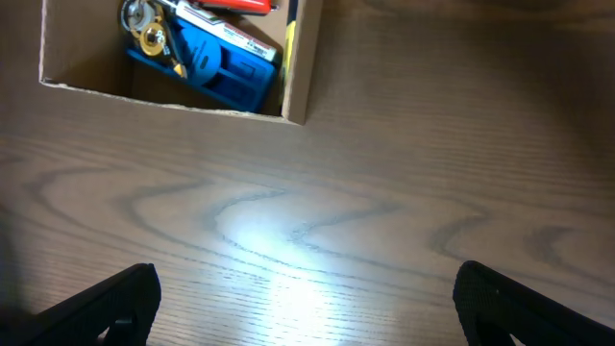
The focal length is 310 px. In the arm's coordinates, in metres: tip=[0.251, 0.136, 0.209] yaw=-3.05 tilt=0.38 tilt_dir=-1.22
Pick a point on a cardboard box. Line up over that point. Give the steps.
Cardboard box: pixel (86, 65)
Where the gripper would land: (328, 193)
Offset right in the picture ≈ -0.204 m
Offset up in the picture ≈ 0.114 m
Picture right, in the arm's axes = (cos(yaw), sin(yaw)) = (cos(-3.05), sin(-3.05)) = (-0.996, -0.091)
Picture up, in the arm's axes = (-sin(yaw), cos(yaw)) = (0.091, -0.996)
Move = offset right × picture right + offset up × picture up = -0.204 × (-0.996, -0.091) + 0.114 × (0.091, -0.996) = (0.214, -0.095) m
Target = tip + move = (0.251, 0.136) + (0.214, -0.095) = (0.465, 0.041) m
Length of the move = √(0.214² + (-0.095)²) = 0.234 m
Lined up before moving (within 0.02 m)? 0.234 ≥ 0.02, so no
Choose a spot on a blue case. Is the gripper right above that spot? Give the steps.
Blue case: pixel (232, 75)
Where the gripper would land: (328, 193)
Offset right in the picture ≈ -0.089 m
Offset up in the picture ≈ 0.112 m
Picture right, in the arm's axes = (cos(yaw), sin(yaw)) = (cos(-3.05), sin(-3.05)) = (-0.996, -0.091)
Picture up, in the arm's axes = (-sin(yaw), cos(yaw)) = (0.091, -0.996)
Move = offset right × picture right + offset up × picture up = -0.089 × (-0.996, -0.091) + 0.112 × (0.091, -0.996) = (0.099, -0.103) m
Target = tip + move = (0.251, 0.136) + (0.099, -0.103) = (0.350, 0.033) m
Length of the move = √(0.099² + (-0.103)²) = 0.143 m
Lined up (within 0.02 m)? 0.143 ≥ 0.02, so no
